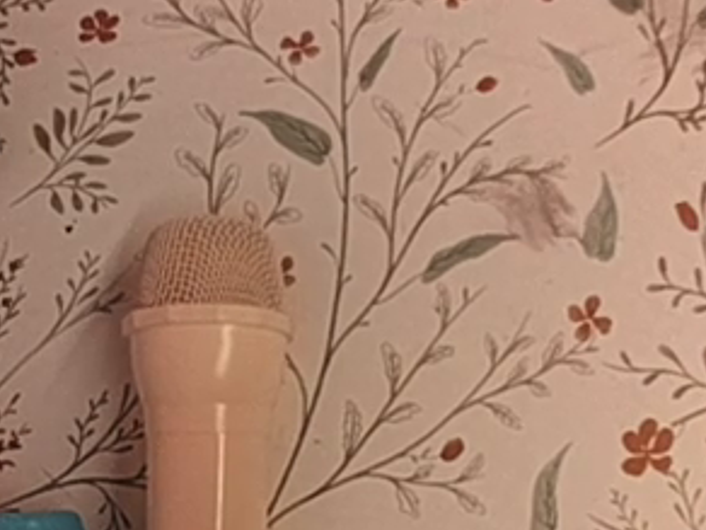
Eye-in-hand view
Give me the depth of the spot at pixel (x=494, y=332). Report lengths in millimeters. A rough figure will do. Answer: The distance between the lens and the spot at pixel (x=494, y=332) is 262 mm.
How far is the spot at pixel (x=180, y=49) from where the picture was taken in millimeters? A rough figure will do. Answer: Measured from the camera, the spot at pixel (x=180, y=49) is 297 mm away.
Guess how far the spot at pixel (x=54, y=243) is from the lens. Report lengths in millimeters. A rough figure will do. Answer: From where the picture was taken, the spot at pixel (x=54, y=243) is about 273 mm away.
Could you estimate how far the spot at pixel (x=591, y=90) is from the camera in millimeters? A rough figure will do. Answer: Along the camera's viewing axis, the spot at pixel (x=591, y=90) is 290 mm out.
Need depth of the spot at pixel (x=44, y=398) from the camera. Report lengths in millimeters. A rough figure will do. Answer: The camera is separated from the spot at pixel (x=44, y=398) by 257 mm.
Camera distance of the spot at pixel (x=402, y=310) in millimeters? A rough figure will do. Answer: From the lens, the spot at pixel (x=402, y=310) is about 264 mm away.
